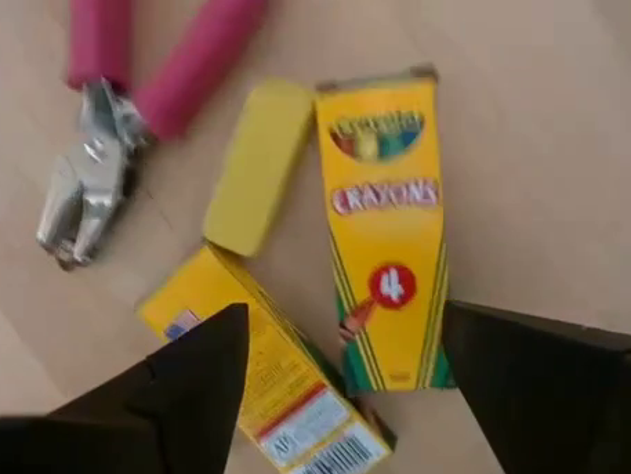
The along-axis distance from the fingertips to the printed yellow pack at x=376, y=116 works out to 4.3 cm.
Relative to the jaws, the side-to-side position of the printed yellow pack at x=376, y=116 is 0.9 cm to the right.
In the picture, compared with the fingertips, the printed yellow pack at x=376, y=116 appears higher.
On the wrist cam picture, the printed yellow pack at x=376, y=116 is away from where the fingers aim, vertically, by 4.5 cm up.
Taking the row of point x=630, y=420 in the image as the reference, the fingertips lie above it.
